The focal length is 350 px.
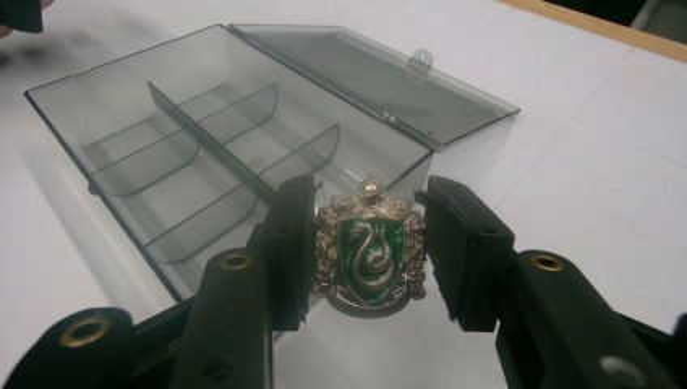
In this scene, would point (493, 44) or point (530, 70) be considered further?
point (493, 44)

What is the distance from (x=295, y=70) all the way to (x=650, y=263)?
0.719 ft

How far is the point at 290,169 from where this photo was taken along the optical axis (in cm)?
20.9

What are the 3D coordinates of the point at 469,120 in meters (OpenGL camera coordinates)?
(0.091, 0.053, -0.253)

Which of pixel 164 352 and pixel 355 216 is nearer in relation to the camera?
pixel 164 352

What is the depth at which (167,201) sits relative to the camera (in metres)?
0.197

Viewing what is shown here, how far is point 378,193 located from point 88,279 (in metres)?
0.156

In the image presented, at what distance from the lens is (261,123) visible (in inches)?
9.50

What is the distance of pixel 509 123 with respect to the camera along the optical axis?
0.252 metres

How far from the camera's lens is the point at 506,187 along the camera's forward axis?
0.212 meters

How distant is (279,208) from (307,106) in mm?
147

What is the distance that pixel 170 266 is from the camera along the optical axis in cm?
17.2

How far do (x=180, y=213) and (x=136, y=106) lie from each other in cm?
11.2

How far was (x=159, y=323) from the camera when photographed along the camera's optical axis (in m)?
0.062

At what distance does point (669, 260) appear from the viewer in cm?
18.3

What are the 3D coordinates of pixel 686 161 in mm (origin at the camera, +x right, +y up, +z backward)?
(228, 22, -233)

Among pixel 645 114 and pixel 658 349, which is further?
pixel 645 114

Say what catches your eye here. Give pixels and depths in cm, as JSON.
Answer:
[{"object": "open box", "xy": [243, 138], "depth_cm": 23.3}, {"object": "green crest badge", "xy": [368, 256], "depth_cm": 8.5}]
